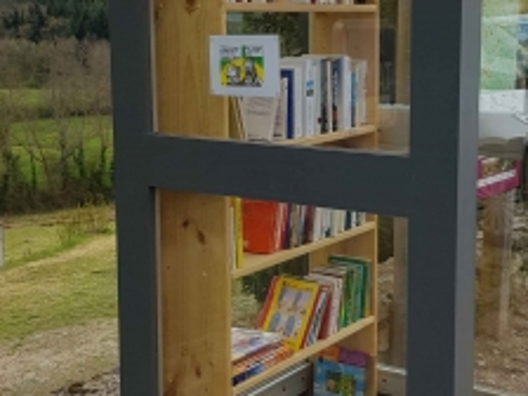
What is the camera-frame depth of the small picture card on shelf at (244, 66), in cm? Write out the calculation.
Opposite edges: (209, 66), (280, 66)
Physical size parallel to the image plane ≈ 17.5 cm
Size in pixels = 280 - 209 = 71 px
Focal length ≈ 910 px
Distance = focal length · physical size / size in pixels = 910 · 17.5 / 71 = 224.3 cm
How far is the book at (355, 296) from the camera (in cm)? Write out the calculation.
Opposite edges: (341, 256), (362, 318)
Physical size parallel to the image plane ≈ 19.5 cm
Size in pixels = √((362 - 341)² + (318 - 256)²) = 65 px
Distance = focal length · physical size / size in pixels = 910 · 19.5 / 65 = 273.0 cm
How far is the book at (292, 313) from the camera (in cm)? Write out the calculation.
Opposite edges: (315, 282), (292, 350)
Physical size parallel to the image plane ≈ 21.4 cm
Size in pixels = √((315 - 292)² + (350 - 282)²) = 72 px
Distance = focal length · physical size / size in pixels = 910 · 21.4 / 72 = 270.5 cm
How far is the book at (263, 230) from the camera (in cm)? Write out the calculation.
Opposite edges: (263, 200), (263, 255)
Physical size parallel to the image plane ≈ 15.1 cm
Size in pixels = 255 - 200 = 55 px
Distance = focal length · physical size / size in pixels = 910 · 15.1 / 55 = 249.8 cm
